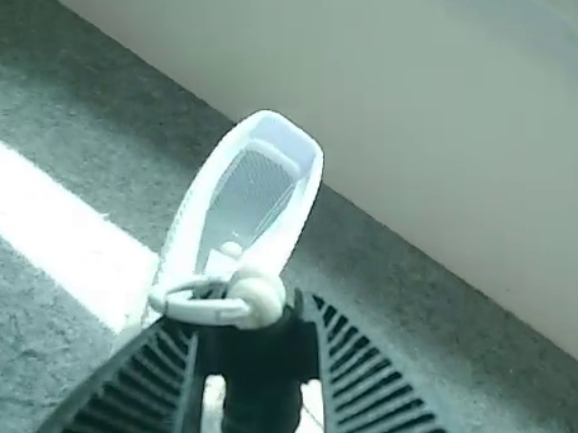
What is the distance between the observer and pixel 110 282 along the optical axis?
15.63 inches

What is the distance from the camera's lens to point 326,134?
1.685 feet

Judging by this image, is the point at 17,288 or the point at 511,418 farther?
the point at 511,418

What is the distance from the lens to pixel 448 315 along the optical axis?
1.656ft

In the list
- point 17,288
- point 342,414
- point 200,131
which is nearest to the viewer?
point 342,414

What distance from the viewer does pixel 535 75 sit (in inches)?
15.92

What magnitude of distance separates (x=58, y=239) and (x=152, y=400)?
0.34 meters

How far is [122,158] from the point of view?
48.4 cm

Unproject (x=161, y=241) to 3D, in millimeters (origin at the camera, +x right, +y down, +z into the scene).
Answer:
(-97, 19, 439)

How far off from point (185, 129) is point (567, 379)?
0.41 metres

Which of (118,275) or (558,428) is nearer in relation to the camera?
(118,275)

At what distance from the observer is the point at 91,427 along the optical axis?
0.09m

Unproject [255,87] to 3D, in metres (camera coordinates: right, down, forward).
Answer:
(-0.031, -0.119, 0.522)

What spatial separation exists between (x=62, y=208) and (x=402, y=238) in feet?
0.99

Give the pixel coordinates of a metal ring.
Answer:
(192, 299)

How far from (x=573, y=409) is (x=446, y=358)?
12.3cm

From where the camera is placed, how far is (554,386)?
1.634 ft

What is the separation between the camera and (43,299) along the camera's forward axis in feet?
1.21
